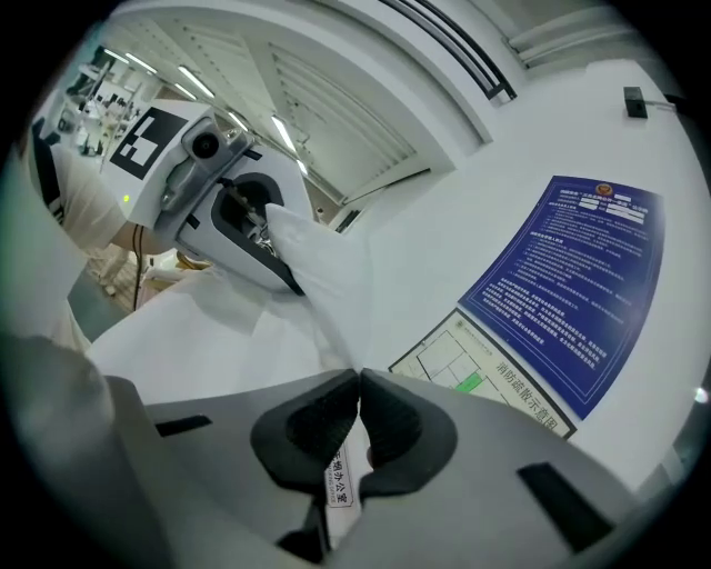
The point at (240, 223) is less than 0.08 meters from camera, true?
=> Nope
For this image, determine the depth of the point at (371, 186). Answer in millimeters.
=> Roughly 2485 millimeters from the viewpoint.
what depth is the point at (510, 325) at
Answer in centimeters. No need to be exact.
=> The depth is 22 centimeters.
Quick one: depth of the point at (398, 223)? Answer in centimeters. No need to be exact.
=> I'd say 91 centimeters.
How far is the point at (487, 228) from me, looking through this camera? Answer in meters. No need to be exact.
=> Looks like 0.37 meters.
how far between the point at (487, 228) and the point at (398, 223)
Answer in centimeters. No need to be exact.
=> About 59 centimeters, straight-line.
